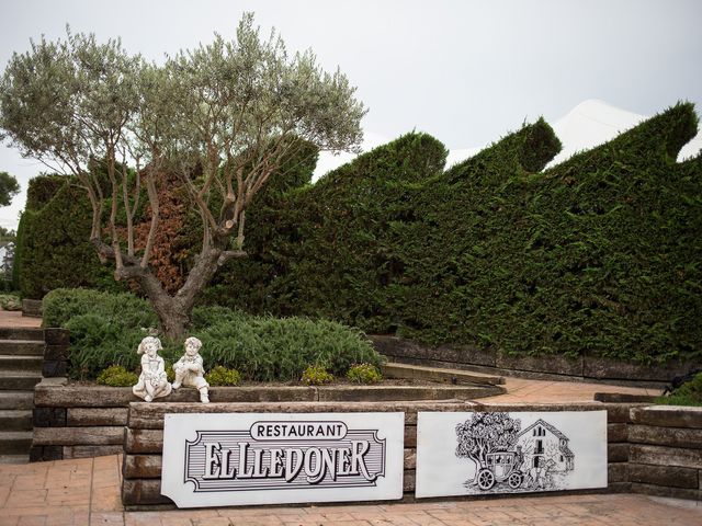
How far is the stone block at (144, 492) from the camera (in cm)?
470.7
